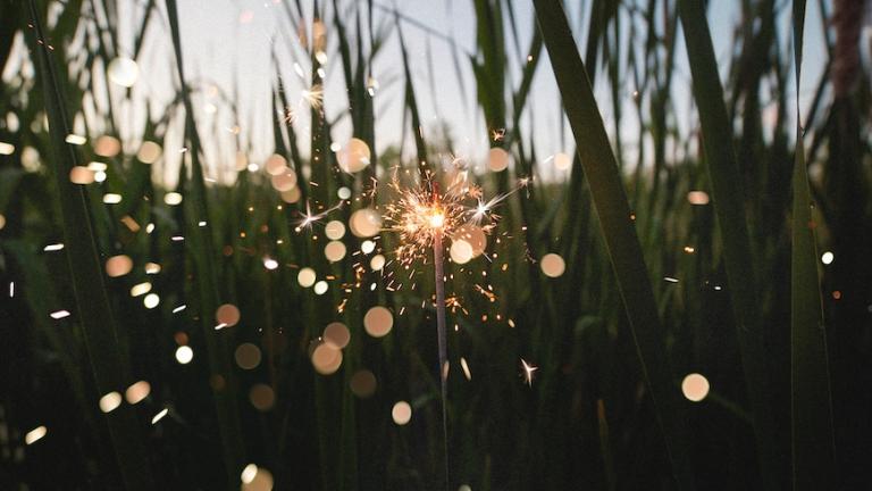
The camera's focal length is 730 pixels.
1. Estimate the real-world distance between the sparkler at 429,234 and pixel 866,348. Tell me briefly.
Roughly 9.2 in.
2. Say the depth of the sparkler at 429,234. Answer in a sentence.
The camera is 15.0 in from the sparkler at 429,234.
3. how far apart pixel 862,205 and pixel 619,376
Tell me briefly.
approx 6.2 in
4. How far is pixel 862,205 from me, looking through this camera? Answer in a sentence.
That's 15.2 in.
